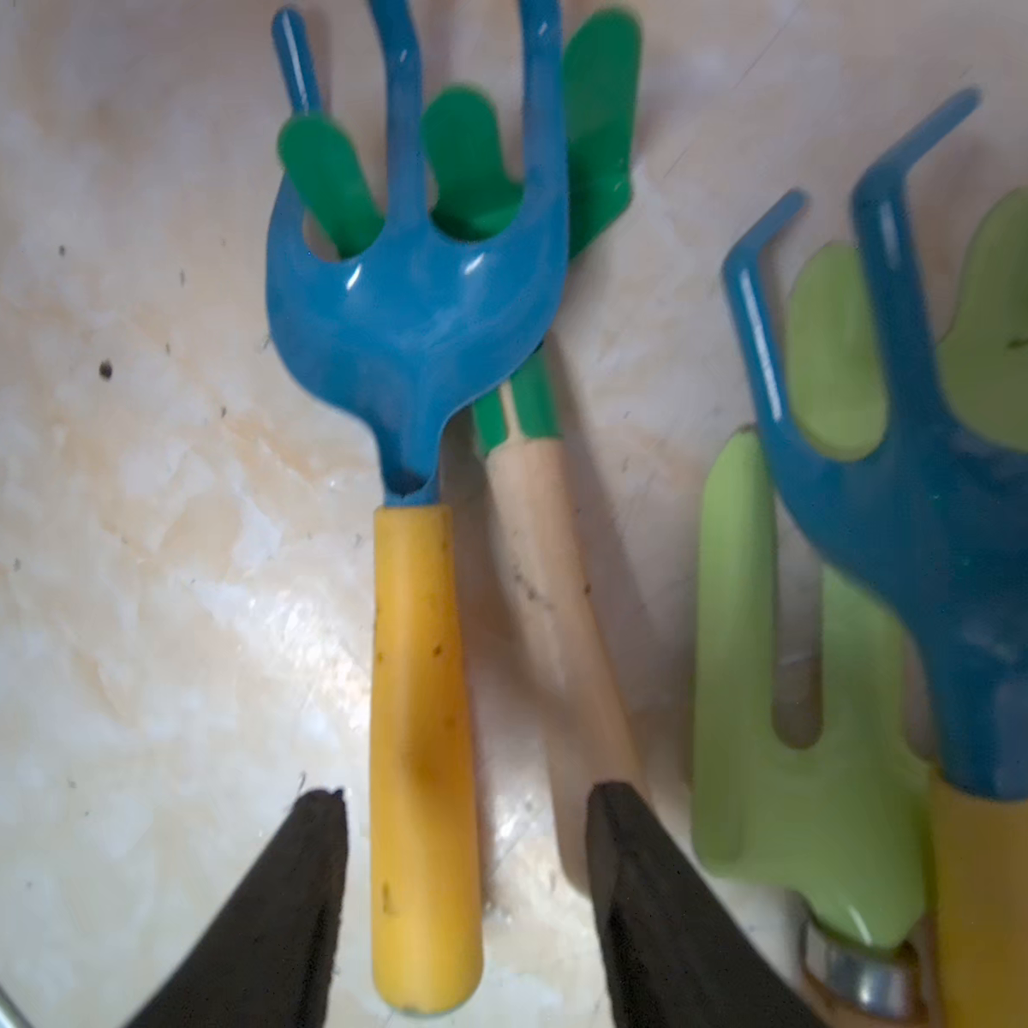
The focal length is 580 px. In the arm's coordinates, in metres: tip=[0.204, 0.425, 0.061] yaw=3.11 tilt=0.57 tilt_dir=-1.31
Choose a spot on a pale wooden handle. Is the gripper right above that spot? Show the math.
Pale wooden handle: pixel (549, 534)
Going straight down, the gripper lands at: (496, 740)
Error right in the image ≈ 0.014 m
Error up in the image ≈ 0.047 m
Image right, in the arm's axes = (cos(yaw), sin(yaw)) = (cos(3.11), sin(3.11)) = (-1.000, 0.032)
Image up, in the arm's axes = (-sin(yaw), cos(yaw)) = (-0.032, -1.000)
Move = error right * image right + error up * image up = 0.014 * (-1.000, 0.032) + 0.047 * (-0.032, -1.000) = (-0.016, -0.047) m
Goal = tip + move = (0.204, 0.425) + (-0.016, -0.047) = (0.188, 0.378) m
Length of the move = sqrt((-0.016)^2 + (-0.047)^2) = 0.050 m
Lined up (within 0.02 m)? 0.050 >= 0.02, so no
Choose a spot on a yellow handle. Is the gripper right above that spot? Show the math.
Yellow handle: pixel (420, 677)
Going straight down, the gripper lands at: (496, 740)
Error right in the image ≈ -0.013 m
Error up in the image ≈ 0.020 m
Image right, in the arm's axes = (cos(yaw), sin(yaw)) = (cos(3.11), sin(3.11)) = (-1.000, 0.032)
Image up, in the arm's axes = (-sin(yaw), cos(yaw)) = (-0.032, -1.000)
Move = error right * image right + error up * image up = -0.013 * (-1.000, 0.032) + 0.020 * (-0.032, -1.000) = (0.012, -0.020) m
Goal = tip + move = (0.204, 0.425) + (0.012, -0.020) = (0.216, 0.405) m
Length of the move = sqrt(0.012^2 + (-0.020)^2) = 0.023 m
Lined up (within 0.02 m)? 0.023 >= 0.02, so no
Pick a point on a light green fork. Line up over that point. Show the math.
Light green fork: pixel (779, 756)
Going straight down, the gripper lands at: (496, 740)
Error right in the image ≈ 0.062 m
Error up in the image ≈ 0.003 m
Image right, in the arm's axes = (cos(yaw), sin(yaw)) = (cos(3.11), sin(3.11)) = (-1.000, 0.032)
Image up, in the arm's axes = (-sin(yaw), cos(yaw)) = (-0.032, -1.000)
Move = error right * image right + error up * image up = 0.062 * (-1.000, 0.032) + 0.003 * (-0.032, -1.000) = (-0.062, -0.001) m
Goal = tip + move = (0.204, 0.425) + (-0.062, -0.001) = (0.142, 0.424) m
Length of the move = sqrt((-0.062)^2 + (-0.001)^2) = 0.062 m
Lined up to begin with (within 0.02 m)? 0.062 >= 0.02, so no
